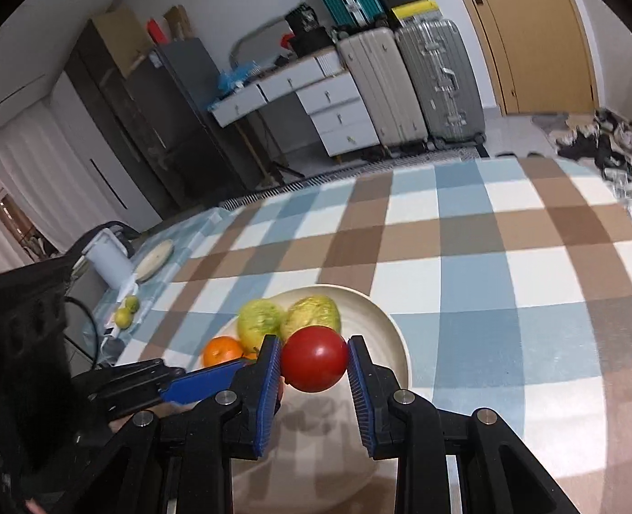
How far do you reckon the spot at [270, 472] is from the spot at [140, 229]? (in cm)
374.8 centimetres

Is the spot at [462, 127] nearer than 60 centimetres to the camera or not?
no

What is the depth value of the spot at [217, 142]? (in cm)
194.5 centimetres

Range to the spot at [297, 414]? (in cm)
19.0 centimetres

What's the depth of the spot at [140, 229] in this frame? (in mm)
3106 millimetres

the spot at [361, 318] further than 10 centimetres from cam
yes

